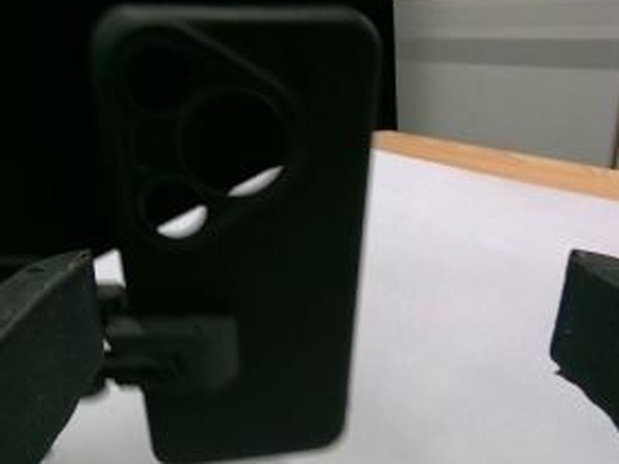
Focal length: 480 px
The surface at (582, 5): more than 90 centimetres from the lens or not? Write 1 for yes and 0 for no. 1
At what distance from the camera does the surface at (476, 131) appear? 165.0 centimetres.
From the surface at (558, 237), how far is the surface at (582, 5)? 117.8 centimetres.
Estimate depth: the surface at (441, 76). 164.6 centimetres.
